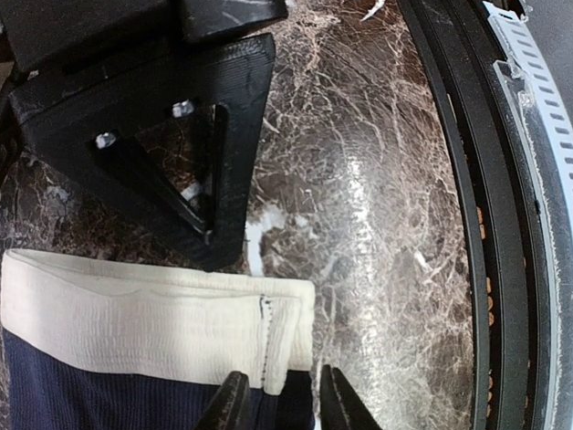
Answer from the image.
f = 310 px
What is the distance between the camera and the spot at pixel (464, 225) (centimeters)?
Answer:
That's 13.5 cm.
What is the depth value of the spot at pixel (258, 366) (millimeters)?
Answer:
That's 106 mm.
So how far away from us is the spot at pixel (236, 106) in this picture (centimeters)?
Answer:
The spot at pixel (236, 106) sits about 7.4 cm away.
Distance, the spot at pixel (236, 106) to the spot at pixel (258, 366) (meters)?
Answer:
~0.089 m
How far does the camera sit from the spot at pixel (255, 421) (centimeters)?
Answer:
The depth is 10.0 cm.
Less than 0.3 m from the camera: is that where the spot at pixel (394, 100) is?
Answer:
yes
